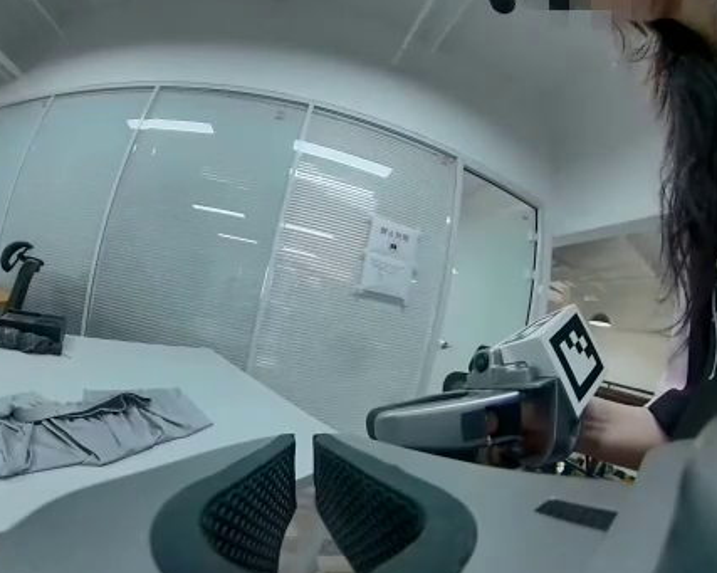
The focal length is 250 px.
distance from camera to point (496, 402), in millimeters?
Depth: 171 mm.
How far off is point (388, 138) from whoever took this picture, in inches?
The depth is 64.4 in.
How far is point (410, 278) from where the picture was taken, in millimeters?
Depth: 1609 mm.
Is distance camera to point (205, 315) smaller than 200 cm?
yes
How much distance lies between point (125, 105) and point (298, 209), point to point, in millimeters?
Roughly 1468 mm.
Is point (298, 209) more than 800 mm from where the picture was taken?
yes
